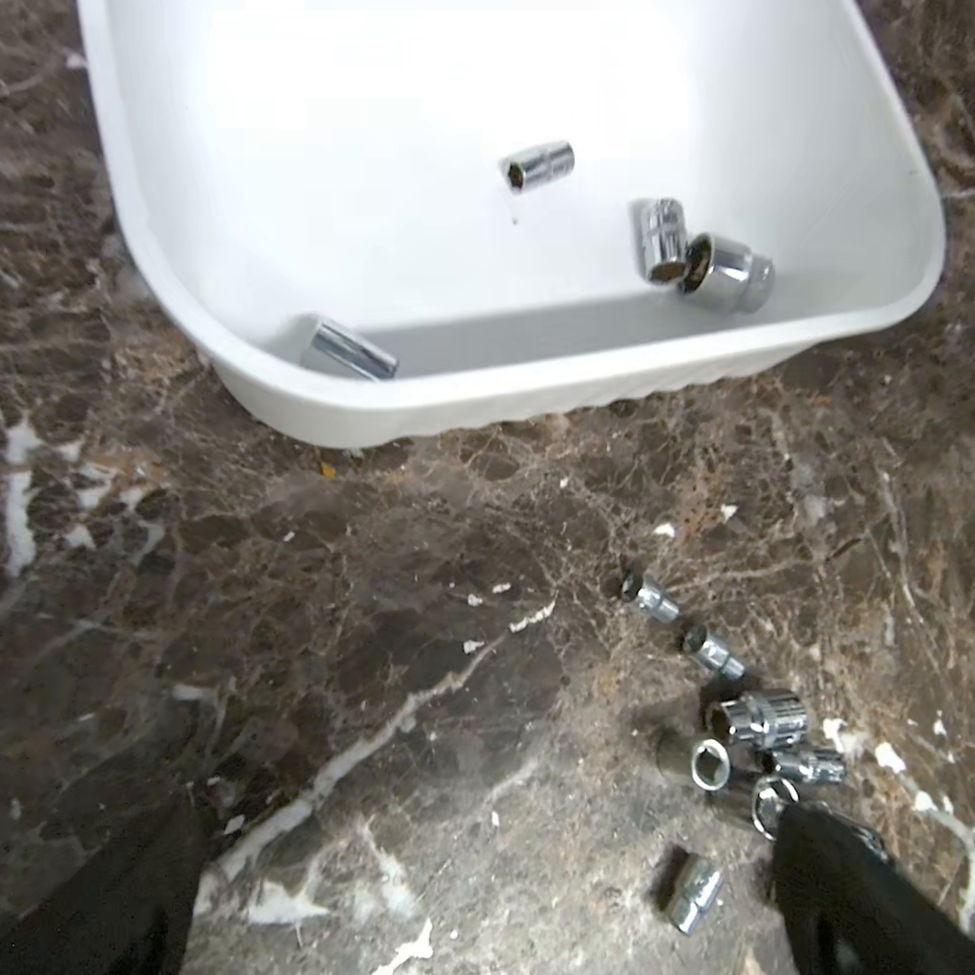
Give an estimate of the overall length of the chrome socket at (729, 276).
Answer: around 3.3 cm
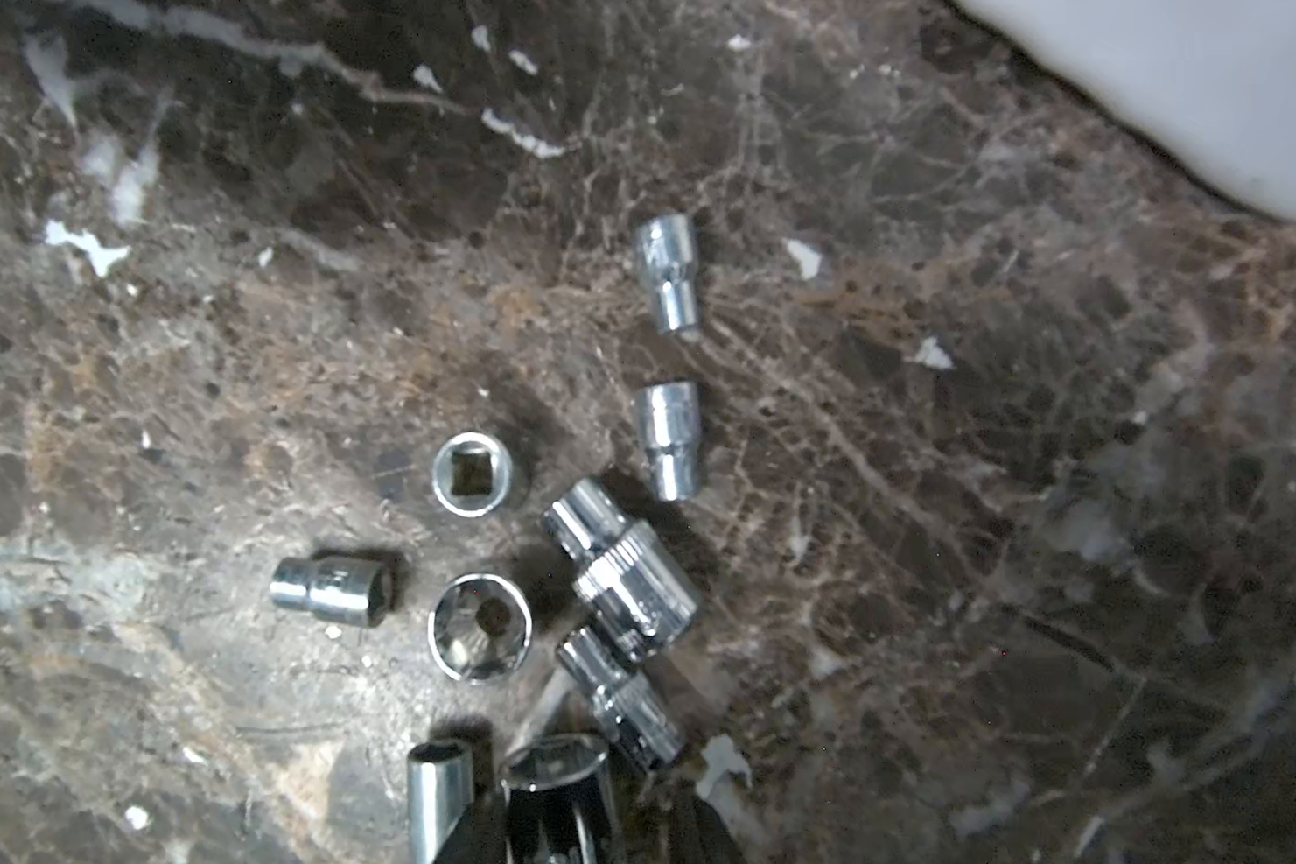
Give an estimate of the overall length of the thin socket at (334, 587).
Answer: around 2.1 cm
